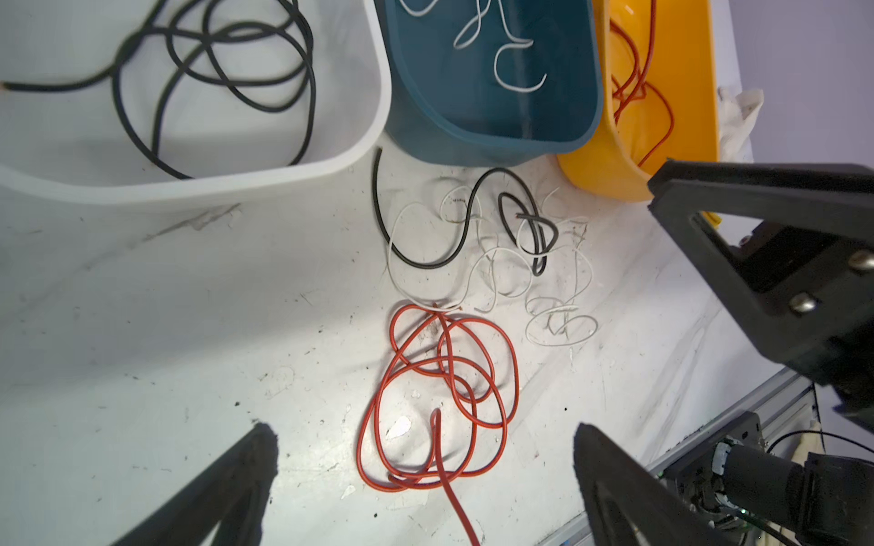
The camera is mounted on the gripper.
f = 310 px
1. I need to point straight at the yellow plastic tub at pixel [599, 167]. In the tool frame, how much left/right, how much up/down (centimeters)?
14.5 cm to the right / 4.3 cm up
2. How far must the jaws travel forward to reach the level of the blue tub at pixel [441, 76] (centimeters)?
about 21.9 cm
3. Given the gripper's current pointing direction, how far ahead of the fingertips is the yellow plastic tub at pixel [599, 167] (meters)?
about 0.201 m
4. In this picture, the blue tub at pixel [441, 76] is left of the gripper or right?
right
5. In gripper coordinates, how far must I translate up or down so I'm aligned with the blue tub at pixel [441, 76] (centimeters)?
10.6 cm up
